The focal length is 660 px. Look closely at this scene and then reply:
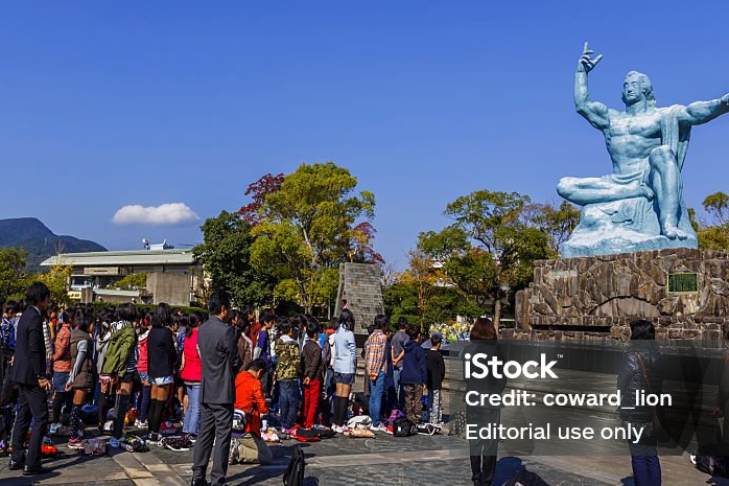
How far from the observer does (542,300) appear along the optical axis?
24.5 m

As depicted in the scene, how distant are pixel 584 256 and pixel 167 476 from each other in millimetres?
19621

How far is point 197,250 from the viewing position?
4726cm

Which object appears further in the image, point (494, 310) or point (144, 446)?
point (494, 310)

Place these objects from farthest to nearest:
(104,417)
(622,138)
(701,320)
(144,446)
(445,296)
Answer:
(445,296)
(622,138)
(701,320)
(104,417)
(144,446)

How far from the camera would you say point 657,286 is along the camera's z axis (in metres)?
20.9

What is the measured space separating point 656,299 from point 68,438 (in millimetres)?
17819

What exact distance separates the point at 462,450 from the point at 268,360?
142 inches

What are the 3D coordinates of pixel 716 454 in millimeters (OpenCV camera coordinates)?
(4127, 2480, 7791)

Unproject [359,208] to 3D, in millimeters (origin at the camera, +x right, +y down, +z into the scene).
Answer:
(-273, -1790, 35314)

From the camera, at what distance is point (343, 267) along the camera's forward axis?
2831 centimetres

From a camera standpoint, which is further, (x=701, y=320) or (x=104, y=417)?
(x=701, y=320)

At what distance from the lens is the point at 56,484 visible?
6.25 m

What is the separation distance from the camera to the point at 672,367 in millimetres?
7021

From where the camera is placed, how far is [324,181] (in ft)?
114

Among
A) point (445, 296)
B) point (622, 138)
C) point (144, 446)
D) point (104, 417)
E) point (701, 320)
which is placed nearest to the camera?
point (144, 446)

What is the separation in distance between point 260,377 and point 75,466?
2.21 meters

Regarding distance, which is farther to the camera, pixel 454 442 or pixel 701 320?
pixel 701 320

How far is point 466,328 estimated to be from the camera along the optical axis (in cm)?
3539

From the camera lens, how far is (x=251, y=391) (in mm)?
7096

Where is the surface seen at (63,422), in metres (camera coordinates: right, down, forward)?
(-4.30, 2.56, 9.22)

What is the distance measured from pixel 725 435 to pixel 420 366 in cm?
434

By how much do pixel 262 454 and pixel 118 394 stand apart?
8.36 feet
